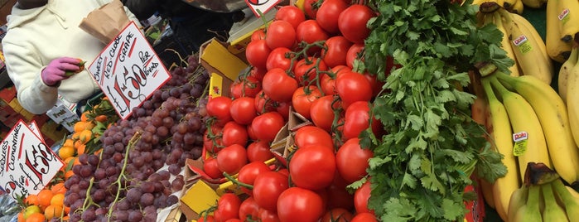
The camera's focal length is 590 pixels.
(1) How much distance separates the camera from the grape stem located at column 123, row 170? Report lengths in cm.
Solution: I'd say 118.3 centimeters.
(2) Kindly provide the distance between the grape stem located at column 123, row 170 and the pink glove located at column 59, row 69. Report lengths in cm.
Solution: Straight line: 55.5 centimeters.
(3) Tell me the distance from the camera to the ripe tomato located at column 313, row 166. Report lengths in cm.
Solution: I'd estimate 81.3 centimeters.
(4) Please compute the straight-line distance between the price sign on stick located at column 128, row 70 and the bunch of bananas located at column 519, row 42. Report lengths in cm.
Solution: I get 79.7 centimeters.
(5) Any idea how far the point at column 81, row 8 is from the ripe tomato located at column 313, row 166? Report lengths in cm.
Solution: My estimate is 132.8 centimeters.
